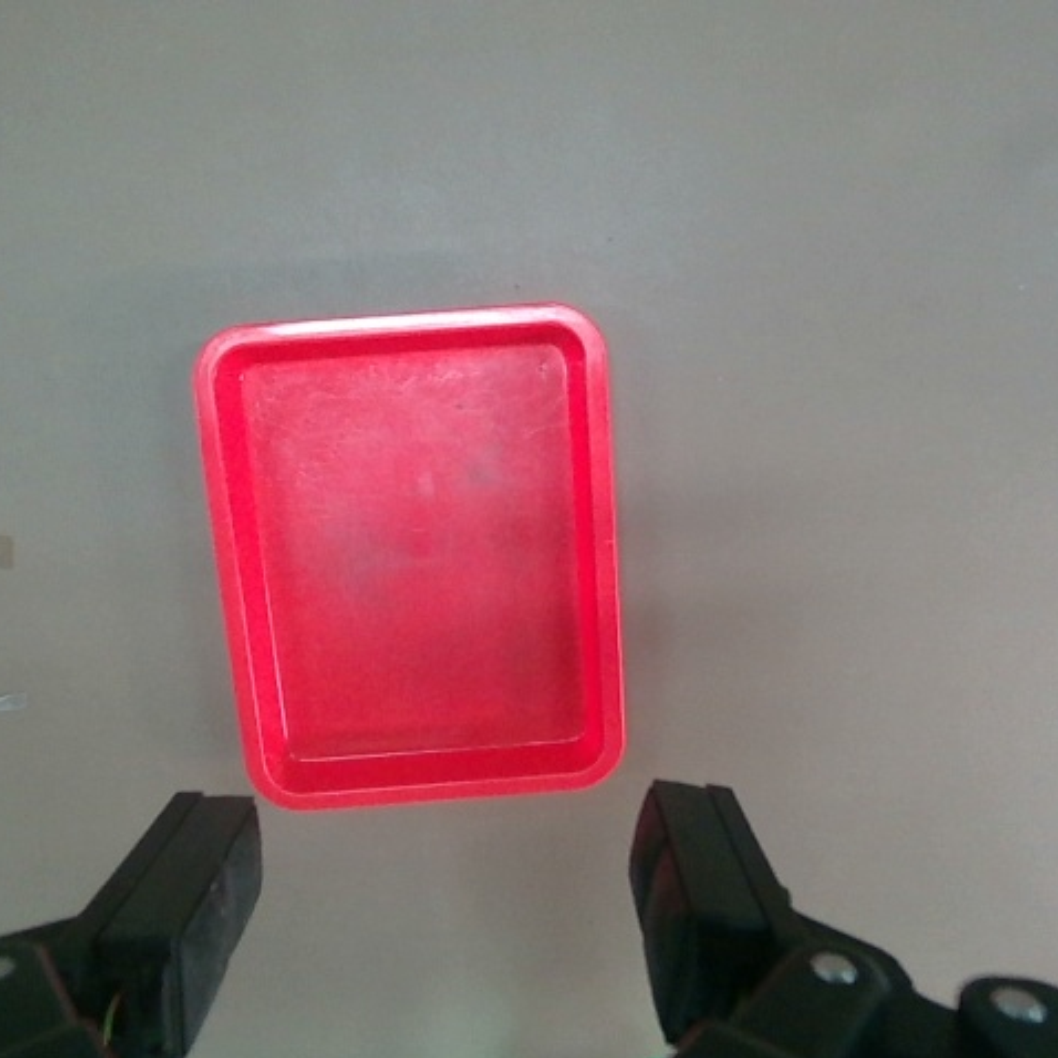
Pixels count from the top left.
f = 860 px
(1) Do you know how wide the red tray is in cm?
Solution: 26.6
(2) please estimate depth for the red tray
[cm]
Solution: 55.4
